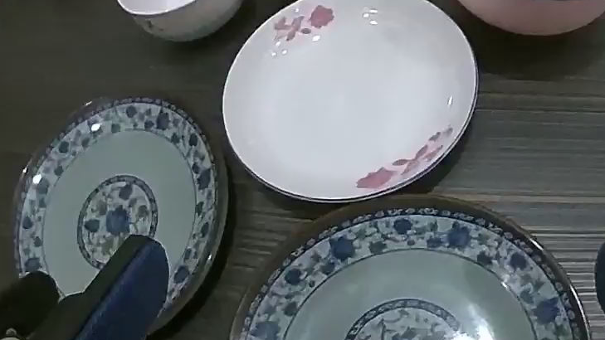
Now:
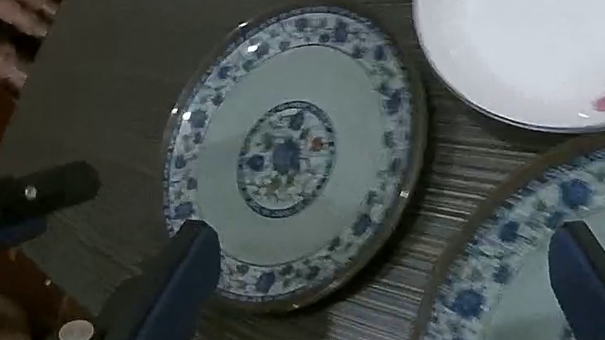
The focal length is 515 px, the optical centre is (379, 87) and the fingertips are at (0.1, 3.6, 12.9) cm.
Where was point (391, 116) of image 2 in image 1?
[202, 190]
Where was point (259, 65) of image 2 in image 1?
[94, 143]
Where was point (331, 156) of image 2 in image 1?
[154, 221]
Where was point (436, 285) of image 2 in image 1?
[242, 318]
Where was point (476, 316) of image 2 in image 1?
out of view
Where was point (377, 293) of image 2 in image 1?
[193, 330]
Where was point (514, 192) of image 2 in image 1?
[297, 248]
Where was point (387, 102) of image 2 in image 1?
[198, 179]
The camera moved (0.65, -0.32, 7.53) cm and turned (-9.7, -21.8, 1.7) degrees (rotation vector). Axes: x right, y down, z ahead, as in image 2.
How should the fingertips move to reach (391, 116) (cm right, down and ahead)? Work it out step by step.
Same point in image 1: (202, 190)
Lens distortion: too large to triangulate
Depth ≈ 25.9 cm
Right of the camera = (x − centre x) × depth ÷ focal length = (391 − 379) × 25.9 ÷ 515 = 0.6 cm
Down from the camera = (y − centre y) × depth ÷ focal length = (116 − 87) × 25.9 ÷ 515 = 1.5 cm
From the fingertips = (right, down, depth) − fingertips = (0.6, 1.5, 25.9) − (0.1, 3.6, 12.9) = (0.5, -2.1, 13.0) cm
Between the fingers? no
